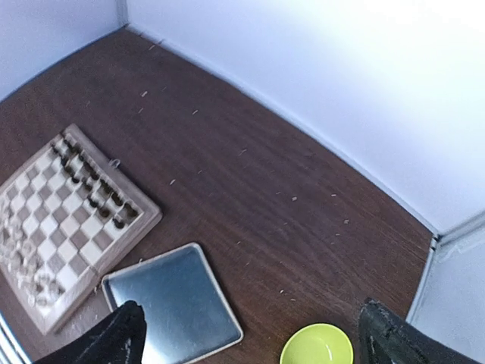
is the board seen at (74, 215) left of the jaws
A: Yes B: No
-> A: Yes
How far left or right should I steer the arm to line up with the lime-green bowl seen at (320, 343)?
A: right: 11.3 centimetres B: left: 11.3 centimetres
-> A: right: 11.3 centimetres
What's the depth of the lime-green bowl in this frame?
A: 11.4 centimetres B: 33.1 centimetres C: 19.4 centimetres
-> B: 33.1 centimetres
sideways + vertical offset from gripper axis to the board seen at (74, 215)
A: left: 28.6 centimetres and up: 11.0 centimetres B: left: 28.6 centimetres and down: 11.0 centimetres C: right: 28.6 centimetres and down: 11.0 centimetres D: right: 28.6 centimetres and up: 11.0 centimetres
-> B: left: 28.6 centimetres and down: 11.0 centimetres
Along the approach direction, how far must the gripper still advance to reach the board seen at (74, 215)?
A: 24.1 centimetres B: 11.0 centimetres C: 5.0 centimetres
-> A: 24.1 centimetres
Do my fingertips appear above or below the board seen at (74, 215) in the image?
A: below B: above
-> A: below
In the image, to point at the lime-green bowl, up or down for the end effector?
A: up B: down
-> B: down
